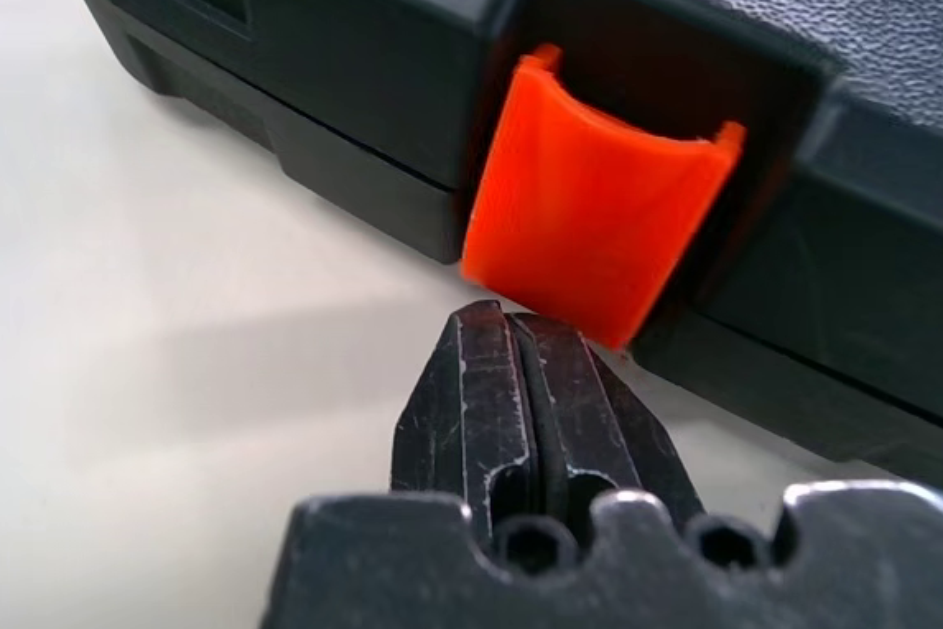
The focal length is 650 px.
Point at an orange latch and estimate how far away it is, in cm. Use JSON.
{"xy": [594, 216], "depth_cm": 7.9}
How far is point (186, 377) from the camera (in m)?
0.113
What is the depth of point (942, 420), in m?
0.077
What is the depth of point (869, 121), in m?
0.063
